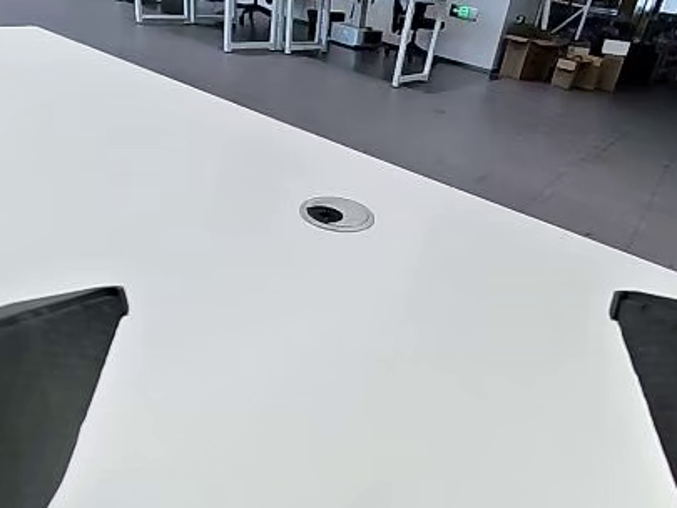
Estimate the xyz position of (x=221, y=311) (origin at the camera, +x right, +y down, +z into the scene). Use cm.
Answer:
(-6.4, 3.2, 28.1)

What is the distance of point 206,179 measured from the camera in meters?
0.429

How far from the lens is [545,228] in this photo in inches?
16.70

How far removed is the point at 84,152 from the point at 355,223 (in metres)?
0.241

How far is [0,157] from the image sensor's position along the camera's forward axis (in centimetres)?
42.0

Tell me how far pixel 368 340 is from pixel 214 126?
0.359m

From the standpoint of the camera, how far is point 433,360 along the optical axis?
0.865 ft

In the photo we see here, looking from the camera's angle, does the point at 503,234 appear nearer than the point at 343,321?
No

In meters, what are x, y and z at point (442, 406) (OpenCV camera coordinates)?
(0.049, 0.073, 0.235)

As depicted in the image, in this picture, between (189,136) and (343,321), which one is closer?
(343,321)

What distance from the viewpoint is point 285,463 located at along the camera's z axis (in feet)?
0.656

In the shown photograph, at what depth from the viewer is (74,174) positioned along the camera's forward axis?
40.8 cm

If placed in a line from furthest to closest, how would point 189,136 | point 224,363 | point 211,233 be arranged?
point 189,136 → point 211,233 → point 224,363

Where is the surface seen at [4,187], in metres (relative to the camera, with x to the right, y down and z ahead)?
(-0.236, -0.046, 0.379)

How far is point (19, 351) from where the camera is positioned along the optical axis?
0.070 m

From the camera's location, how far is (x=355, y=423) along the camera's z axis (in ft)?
0.724

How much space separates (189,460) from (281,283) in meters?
0.132

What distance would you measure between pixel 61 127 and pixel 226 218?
0.227 meters

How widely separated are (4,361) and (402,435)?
17.9 cm

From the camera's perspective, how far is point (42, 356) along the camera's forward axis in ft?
0.249

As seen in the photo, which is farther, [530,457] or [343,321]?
[343,321]

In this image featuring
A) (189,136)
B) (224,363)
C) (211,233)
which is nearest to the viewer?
(224,363)

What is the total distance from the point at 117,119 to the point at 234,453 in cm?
42.6
